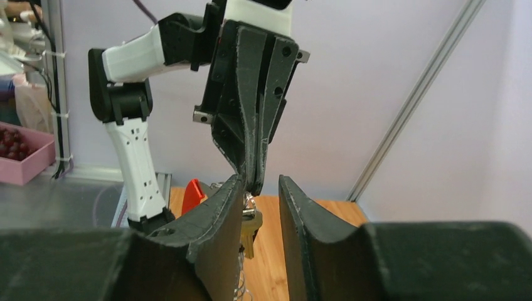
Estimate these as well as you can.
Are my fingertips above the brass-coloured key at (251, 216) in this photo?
Yes.
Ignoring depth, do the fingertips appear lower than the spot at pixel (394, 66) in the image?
Yes.
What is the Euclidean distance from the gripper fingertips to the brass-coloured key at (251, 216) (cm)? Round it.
5 centimetres.
